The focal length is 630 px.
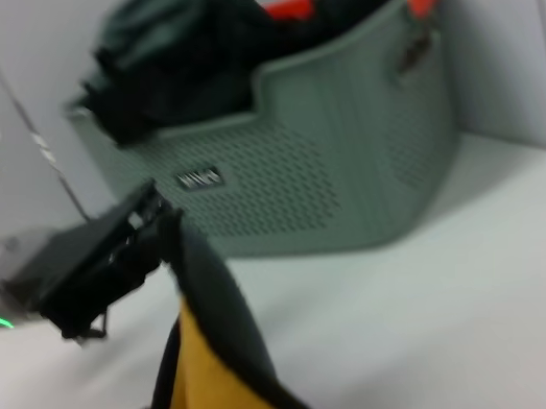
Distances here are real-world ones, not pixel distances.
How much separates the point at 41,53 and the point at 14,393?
0.386 metres

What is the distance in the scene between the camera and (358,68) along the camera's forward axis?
0.489 metres

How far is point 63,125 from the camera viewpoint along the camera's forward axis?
780mm

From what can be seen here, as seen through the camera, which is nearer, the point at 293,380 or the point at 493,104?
the point at 293,380

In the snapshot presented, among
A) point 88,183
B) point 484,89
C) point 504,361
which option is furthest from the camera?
point 88,183

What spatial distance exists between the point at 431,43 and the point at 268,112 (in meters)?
0.188

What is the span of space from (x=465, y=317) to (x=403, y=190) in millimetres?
147

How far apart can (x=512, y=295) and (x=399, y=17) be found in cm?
24.1

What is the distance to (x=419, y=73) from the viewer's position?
567mm

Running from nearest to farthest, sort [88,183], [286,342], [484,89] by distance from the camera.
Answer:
[286,342]
[484,89]
[88,183]

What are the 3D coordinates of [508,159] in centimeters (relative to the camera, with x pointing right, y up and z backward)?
(23.4, 4.5, -62.7)

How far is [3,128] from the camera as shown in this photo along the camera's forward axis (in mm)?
751

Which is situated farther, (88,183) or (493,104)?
(88,183)

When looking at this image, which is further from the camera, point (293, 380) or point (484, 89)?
point (484, 89)

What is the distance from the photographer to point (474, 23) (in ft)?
2.020

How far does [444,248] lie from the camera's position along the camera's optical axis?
529mm

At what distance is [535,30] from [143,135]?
359 millimetres

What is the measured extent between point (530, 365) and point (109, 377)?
0.336 metres

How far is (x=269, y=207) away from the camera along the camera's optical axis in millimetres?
576

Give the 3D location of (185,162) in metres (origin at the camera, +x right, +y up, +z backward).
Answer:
(-0.080, 0.039, -0.576)

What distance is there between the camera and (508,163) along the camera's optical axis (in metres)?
0.621

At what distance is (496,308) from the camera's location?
0.443 metres

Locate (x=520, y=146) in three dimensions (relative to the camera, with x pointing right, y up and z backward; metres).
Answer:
(0.250, 0.059, -0.640)
